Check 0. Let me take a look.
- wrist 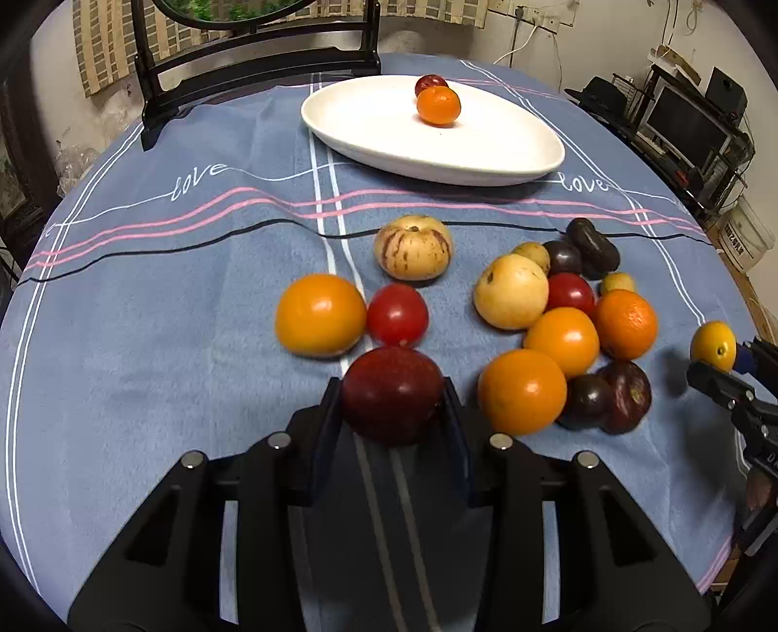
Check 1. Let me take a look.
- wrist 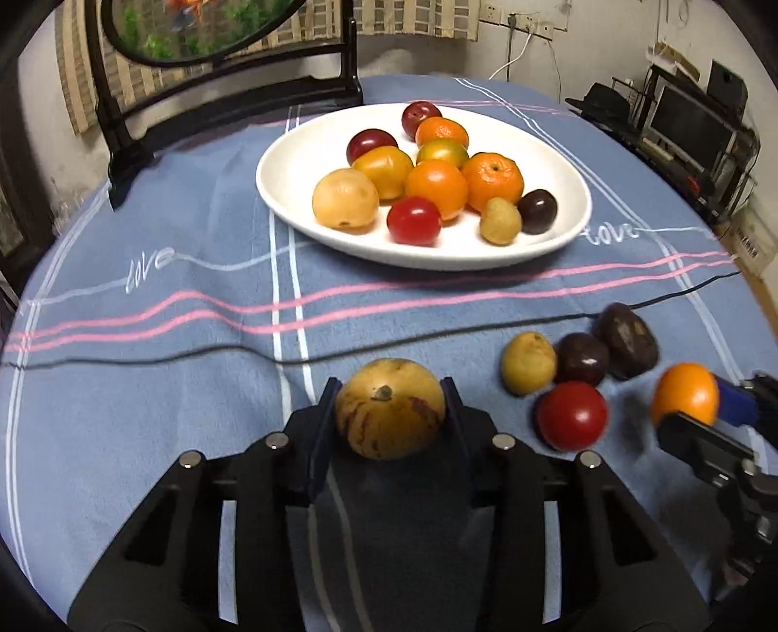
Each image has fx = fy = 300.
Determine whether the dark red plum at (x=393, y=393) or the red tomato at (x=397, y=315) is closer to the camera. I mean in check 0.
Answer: the dark red plum
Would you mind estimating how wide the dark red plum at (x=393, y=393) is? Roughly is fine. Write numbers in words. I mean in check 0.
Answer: three centimetres
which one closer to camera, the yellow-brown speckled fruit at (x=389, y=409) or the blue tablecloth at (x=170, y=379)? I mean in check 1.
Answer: the yellow-brown speckled fruit
